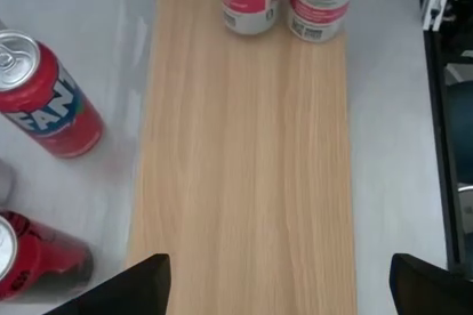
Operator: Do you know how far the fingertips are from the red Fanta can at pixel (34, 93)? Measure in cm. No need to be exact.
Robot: 26 cm
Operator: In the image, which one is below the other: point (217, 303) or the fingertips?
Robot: point (217, 303)
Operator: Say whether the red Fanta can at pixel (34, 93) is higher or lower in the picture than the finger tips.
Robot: higher
